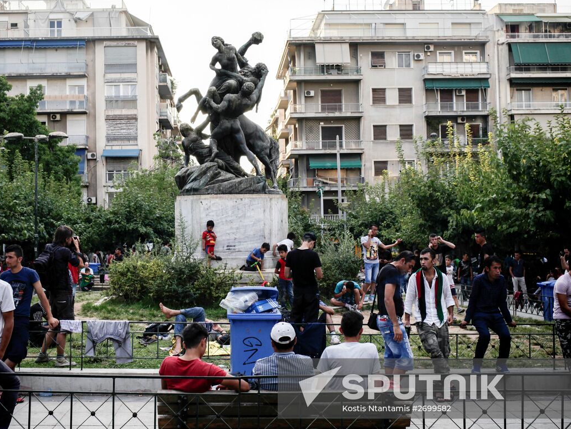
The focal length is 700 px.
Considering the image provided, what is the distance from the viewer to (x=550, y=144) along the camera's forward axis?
62.9 ft

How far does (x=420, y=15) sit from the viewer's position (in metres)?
52.9

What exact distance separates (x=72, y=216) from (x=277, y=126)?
126 feet

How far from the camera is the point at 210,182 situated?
1690cm

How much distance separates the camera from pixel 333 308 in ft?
46.8

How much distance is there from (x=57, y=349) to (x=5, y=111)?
38.5 metres

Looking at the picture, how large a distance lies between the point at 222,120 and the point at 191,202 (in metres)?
2.21

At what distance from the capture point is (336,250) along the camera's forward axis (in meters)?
17.6

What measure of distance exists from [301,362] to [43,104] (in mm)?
49168

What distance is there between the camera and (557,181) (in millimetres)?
17510

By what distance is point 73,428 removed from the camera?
7.21m

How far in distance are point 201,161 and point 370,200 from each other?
21820 millimetres

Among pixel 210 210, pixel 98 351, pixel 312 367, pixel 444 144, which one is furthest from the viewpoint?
pixel 444 144

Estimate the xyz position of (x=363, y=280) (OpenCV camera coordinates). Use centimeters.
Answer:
(195, 165, 1751)

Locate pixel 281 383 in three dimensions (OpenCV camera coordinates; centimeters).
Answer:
(-3, 137, 568)

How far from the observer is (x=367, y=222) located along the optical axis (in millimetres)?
36861

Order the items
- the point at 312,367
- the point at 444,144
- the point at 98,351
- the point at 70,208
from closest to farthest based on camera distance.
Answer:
1. the point at 312,367
2. the point at 98,351
3. the point at 70,208
4. the point at 444,144

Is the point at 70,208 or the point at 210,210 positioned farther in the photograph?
the point at 70,208

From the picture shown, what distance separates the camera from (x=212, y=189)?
54.8 ft

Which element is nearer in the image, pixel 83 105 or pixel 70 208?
pixel 70 208

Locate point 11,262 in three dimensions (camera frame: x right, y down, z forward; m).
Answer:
(-3.17, 0.56, 7.90)

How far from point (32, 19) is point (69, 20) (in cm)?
272

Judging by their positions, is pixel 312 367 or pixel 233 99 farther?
pixel 233 99
